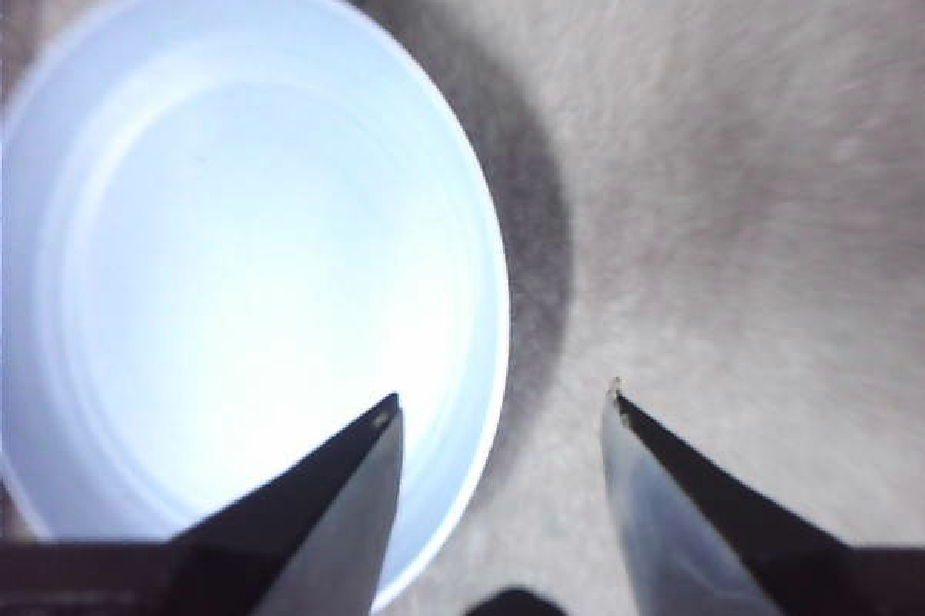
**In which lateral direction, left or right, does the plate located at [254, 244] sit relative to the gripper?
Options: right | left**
left

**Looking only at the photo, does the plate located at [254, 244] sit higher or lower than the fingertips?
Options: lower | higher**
higher

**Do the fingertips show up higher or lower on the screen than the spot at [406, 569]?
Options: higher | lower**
higher

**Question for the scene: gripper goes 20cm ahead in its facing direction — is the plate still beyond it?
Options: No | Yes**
No

